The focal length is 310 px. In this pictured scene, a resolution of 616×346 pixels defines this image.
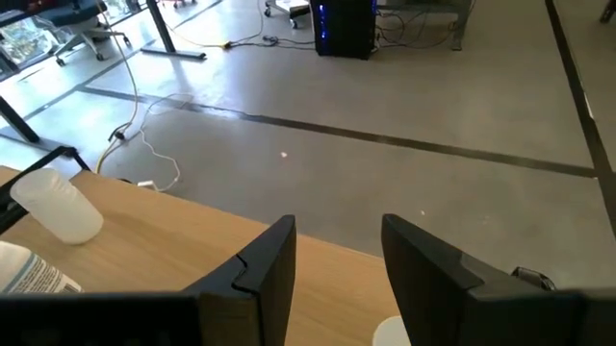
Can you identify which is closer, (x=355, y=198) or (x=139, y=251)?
(x=139, y=251)

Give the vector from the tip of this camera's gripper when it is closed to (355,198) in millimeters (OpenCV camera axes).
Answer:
(194, 106, 1428)

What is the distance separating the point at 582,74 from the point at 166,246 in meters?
2.916

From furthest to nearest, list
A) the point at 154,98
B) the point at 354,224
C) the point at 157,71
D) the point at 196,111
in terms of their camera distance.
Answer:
the point at 157,71 > the point at 154,98 > the point at 196,111 > the point at 354,224

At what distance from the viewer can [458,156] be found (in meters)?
1.694

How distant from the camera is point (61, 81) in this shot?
8.858ft

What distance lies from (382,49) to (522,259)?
200.8cm

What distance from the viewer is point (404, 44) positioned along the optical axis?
2694mm

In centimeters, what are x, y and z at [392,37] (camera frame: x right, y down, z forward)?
(70.2, -122.7, 279.3)

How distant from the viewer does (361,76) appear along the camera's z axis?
237.1cm

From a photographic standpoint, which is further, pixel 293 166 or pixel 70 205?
pixel 293 166

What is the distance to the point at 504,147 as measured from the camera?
171.9 centimetres

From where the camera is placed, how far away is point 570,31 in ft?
8.775

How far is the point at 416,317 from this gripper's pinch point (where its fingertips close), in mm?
38

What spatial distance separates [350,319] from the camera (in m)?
0.199

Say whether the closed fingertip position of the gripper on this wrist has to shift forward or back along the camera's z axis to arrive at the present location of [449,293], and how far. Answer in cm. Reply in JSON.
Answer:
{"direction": "back", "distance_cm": 4.5}

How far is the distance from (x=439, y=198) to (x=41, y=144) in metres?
2.503

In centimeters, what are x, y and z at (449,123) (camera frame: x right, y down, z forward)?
(82.3, -30.3, 189.7)

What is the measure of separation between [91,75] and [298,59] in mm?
1848

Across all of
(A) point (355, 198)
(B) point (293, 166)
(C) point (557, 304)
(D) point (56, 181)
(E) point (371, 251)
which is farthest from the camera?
(B) point (293, 166)

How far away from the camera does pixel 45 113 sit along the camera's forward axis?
2.334m

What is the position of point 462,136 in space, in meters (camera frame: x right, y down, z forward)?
(0.861, -0.210, 1.802)

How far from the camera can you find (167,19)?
11.644ft

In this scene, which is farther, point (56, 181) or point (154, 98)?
point (154, 98)

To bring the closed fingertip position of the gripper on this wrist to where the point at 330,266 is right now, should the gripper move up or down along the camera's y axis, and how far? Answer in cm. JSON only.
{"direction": "down", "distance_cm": 4.9}

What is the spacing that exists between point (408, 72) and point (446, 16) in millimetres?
1187

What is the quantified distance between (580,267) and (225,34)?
10.758 ft
